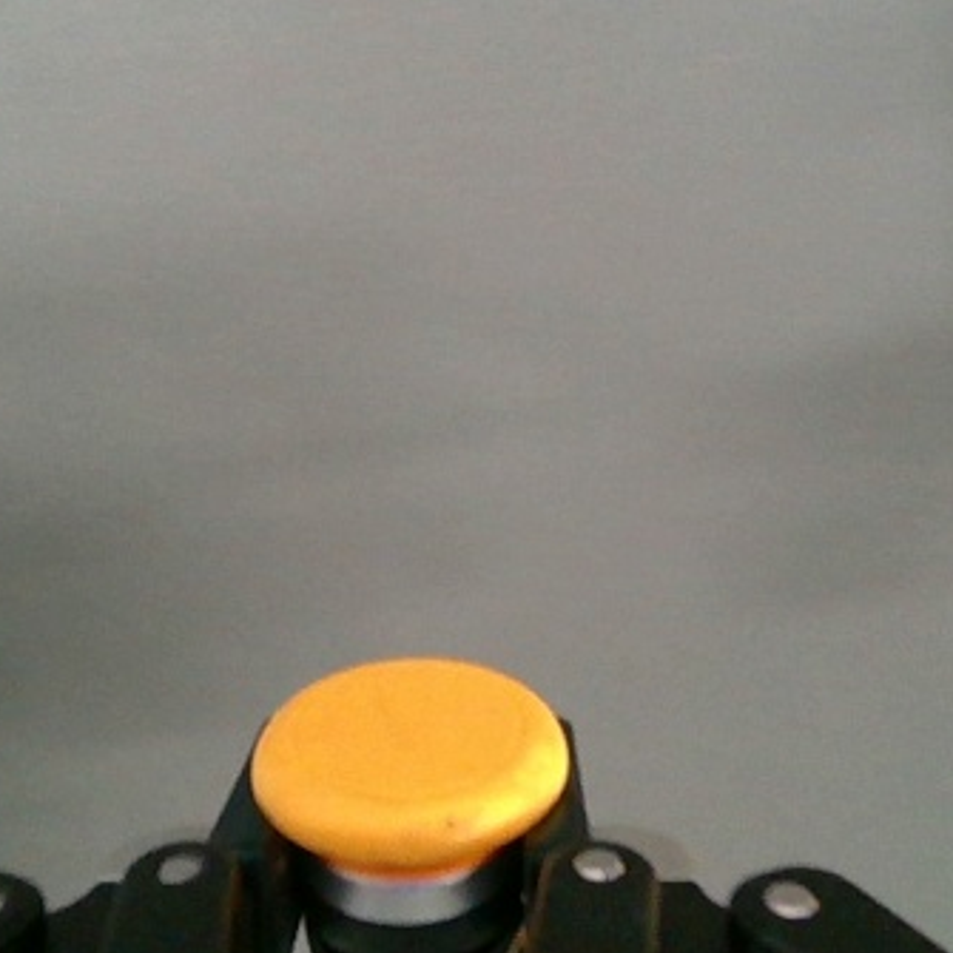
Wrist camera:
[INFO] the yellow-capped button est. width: 4cm.
